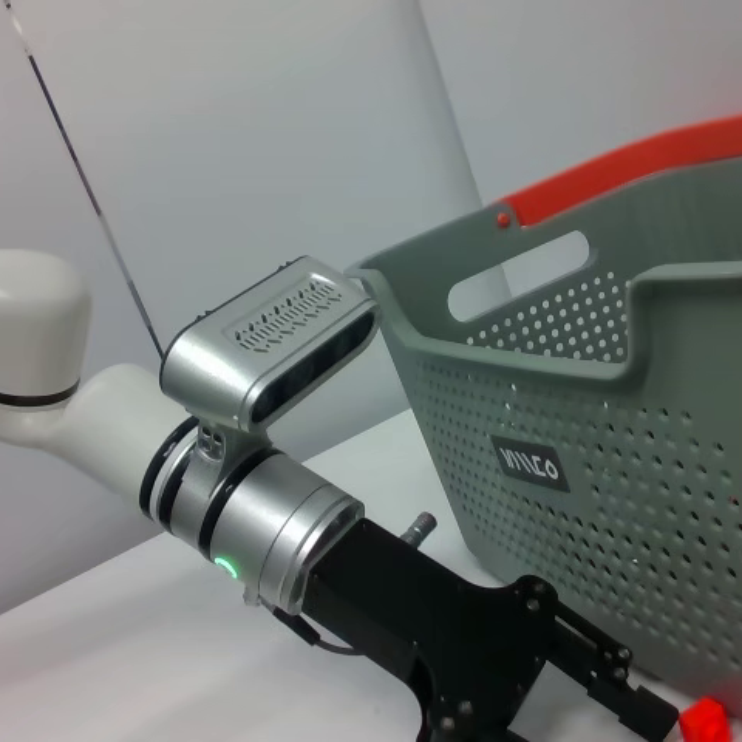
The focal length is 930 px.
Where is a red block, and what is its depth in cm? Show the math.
Position in the image: (704, 721)
Opposite edges: (679, 719), (728, 719)
Apparent size = 728 - 679 = 49 px
True size ≈ 1.9 cm
Distance from the camera = focal length · true size / apparent size = 930 · 1.9 / 49 = 36.1 cm
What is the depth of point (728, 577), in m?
0.333
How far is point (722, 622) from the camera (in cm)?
34.7
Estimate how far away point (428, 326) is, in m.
0.575
